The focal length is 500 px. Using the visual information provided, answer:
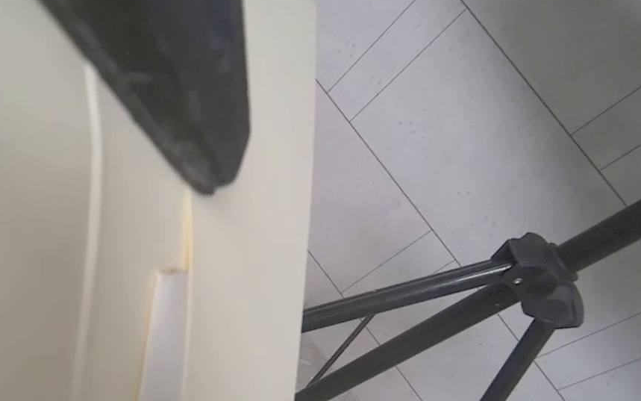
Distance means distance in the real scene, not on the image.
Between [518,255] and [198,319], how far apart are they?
0.966ft

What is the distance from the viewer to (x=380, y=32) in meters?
0.552

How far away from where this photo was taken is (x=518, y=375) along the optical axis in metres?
0.384

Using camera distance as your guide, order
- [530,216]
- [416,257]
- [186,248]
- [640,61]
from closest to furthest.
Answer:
[186,248]
[640,61]
[530,216]
[416,257]

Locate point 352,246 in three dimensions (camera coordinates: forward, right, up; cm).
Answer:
(60.9, 3.1, -5.3)

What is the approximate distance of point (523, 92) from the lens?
1.743 ft

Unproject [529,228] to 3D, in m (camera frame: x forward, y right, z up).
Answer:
(0.553, 0.187, -0.032)

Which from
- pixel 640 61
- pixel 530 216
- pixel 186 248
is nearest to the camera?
pixel 186 248

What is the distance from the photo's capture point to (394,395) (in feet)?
2.063

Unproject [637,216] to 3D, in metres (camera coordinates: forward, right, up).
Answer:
(0.354, 0.173, -0.014)

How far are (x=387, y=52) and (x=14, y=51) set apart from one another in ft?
1.720

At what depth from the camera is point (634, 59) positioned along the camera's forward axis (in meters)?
0.506

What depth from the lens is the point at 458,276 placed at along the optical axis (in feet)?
1.202

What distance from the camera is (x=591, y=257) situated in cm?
36.5

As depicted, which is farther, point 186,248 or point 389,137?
point 389,137

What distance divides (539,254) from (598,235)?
3.1cm

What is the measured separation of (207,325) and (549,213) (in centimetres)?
49.6

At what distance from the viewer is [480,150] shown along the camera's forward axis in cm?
55.0

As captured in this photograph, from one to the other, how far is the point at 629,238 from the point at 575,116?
0.627ft

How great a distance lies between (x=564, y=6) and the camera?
20.12 inches

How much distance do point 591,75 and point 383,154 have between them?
17.0 cm

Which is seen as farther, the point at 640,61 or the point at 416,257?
the point at 416,257

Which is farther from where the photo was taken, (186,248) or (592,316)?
(592,316)
